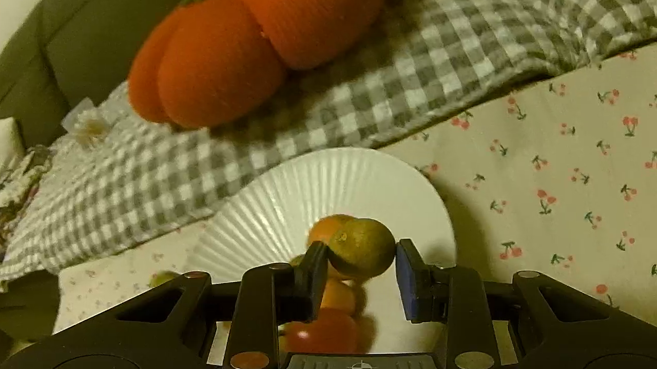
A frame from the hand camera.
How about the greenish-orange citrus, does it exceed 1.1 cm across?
yes

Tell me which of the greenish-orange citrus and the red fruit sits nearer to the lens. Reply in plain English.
The greenish-orange citrus is closer.

